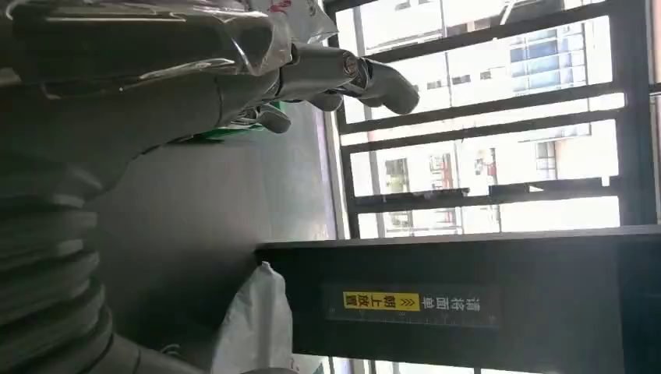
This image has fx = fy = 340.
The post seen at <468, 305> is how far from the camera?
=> Approximately 35.4 centimetres.
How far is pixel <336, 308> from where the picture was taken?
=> Approximately 41.3 centimetres.
